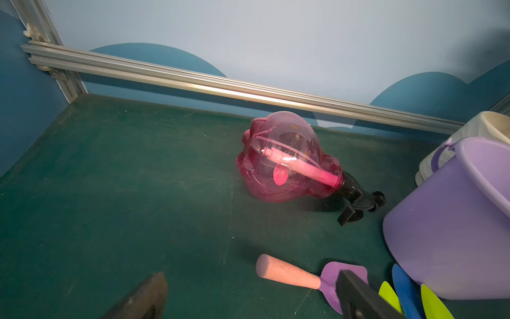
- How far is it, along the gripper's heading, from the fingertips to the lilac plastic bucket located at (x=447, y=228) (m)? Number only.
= 0.118
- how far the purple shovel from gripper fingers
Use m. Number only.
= 0.123
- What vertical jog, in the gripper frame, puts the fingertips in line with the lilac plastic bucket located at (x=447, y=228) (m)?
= 0.080 down
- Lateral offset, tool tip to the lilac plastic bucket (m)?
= 0.261 to the right
